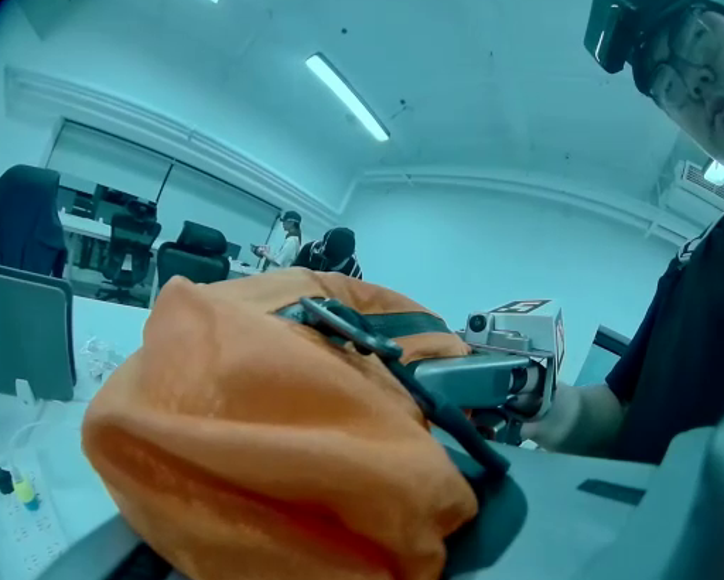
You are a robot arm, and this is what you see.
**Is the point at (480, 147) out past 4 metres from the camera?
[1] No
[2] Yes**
1

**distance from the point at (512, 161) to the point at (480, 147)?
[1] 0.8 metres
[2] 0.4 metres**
2

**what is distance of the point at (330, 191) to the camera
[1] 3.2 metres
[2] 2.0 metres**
1

